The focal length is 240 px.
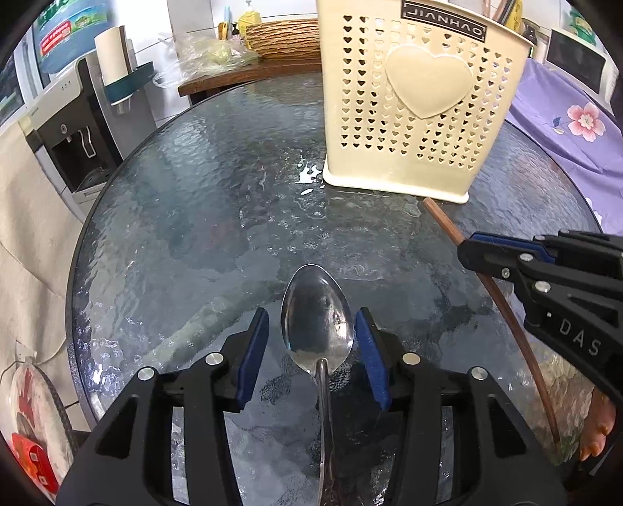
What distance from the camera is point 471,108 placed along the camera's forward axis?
4.36 inches

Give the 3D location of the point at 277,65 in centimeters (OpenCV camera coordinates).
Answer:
(-9.7, -52.5, 52.5)

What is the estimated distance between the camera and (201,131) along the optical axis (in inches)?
11.10

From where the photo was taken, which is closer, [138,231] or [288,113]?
[138,231]

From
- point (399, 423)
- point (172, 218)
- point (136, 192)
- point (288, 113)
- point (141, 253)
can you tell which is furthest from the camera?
point (288, 113)

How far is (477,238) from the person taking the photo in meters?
0.117

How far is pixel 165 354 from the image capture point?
119 mm

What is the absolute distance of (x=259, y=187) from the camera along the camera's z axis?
0.199 metres

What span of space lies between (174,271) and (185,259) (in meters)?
0.012

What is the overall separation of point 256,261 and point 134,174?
234mm

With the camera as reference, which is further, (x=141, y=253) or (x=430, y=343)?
(x=141, y=253)

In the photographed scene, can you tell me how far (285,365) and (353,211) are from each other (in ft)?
0.389

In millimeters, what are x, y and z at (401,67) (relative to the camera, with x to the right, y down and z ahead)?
(53, -108, 103)

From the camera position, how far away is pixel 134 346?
11.9cm

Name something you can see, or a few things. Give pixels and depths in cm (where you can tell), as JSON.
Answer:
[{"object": "cream utensil holder", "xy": [405, 101], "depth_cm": 12.2}, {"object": "wooden chopstick", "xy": [502, 304]}, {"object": "glass table", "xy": [175, 218]}, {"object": "metal spoon", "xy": [317, 323], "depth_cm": 11.8}, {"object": "textured glass tabletop", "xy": [203, 218]}]

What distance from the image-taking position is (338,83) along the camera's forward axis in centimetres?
12.2

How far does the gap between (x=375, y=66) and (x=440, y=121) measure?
0.058m

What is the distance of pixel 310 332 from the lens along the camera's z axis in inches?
4.62
